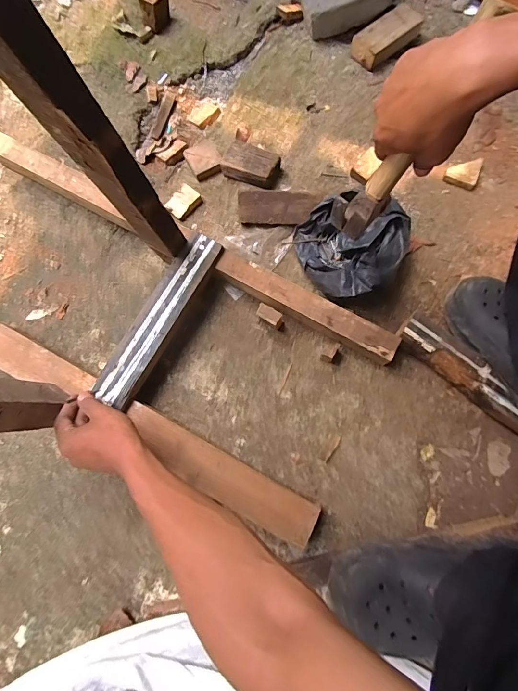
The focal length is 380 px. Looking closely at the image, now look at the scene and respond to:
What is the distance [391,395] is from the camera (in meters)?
0.608

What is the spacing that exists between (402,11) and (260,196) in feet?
1.678

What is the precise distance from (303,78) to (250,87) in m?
0.111

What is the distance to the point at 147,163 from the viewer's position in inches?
28.34

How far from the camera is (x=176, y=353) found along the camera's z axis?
0.628m

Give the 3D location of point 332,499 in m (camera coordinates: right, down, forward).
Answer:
(0.107, 0.218, 0.580)

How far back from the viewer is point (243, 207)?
636mm

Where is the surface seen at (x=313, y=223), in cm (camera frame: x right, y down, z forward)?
(9.3, -21.1, 63.1)

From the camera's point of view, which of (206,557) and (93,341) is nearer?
(206,557)

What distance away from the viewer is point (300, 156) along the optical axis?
69.3 cm

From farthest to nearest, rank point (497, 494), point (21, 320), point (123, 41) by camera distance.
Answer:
point (123, 41) > point (21, 320) > point (497, 494)

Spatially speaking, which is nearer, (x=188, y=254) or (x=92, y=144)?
(x=92, y=144)

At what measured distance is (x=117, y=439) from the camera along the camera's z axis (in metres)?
0.464

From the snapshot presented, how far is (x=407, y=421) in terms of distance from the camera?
0.601 metres

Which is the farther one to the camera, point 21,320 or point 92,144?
point 21,320

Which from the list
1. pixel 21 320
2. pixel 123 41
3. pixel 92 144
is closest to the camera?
pixel 92 144

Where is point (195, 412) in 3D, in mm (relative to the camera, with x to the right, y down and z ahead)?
(-98, 99, 608)

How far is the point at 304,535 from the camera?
1.757 feet

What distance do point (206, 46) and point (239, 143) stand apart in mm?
304

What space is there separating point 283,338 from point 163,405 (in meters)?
0.218

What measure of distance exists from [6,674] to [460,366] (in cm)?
74.5

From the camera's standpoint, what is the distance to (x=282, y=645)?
0.280 m
